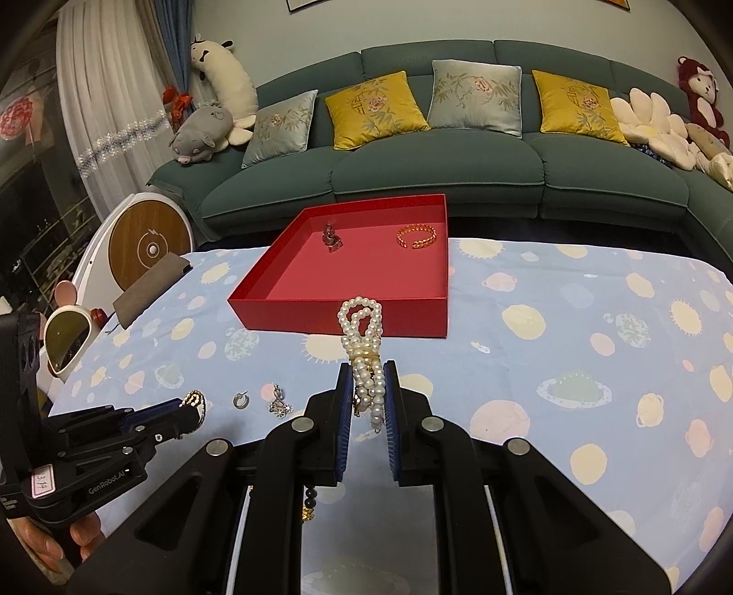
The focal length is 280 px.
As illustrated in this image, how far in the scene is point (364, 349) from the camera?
0.464 feet

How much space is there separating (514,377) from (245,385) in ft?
0.839

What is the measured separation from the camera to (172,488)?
0.043 metres

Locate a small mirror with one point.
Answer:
(68,338)

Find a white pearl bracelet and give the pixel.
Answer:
(363,352)

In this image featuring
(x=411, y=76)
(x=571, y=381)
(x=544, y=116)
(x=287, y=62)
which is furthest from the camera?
(x=287, y=62)

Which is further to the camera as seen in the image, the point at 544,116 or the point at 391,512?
the point at 544,116

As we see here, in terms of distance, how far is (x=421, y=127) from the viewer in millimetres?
1016

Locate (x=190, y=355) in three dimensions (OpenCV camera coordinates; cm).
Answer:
(-22.9, 7.7, 30.9)

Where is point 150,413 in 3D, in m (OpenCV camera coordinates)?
(-0.134, 0.072, 0.125)

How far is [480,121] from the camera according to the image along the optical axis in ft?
3.013

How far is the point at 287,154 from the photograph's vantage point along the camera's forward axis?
1187 millimetres

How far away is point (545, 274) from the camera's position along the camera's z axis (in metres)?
0.287

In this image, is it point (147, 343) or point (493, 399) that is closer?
point (493, 399)

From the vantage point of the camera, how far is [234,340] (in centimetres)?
31.5

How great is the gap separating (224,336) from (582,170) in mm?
990

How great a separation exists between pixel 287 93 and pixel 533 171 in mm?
1400

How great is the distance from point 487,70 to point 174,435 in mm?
1412

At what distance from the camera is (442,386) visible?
8.66 inches
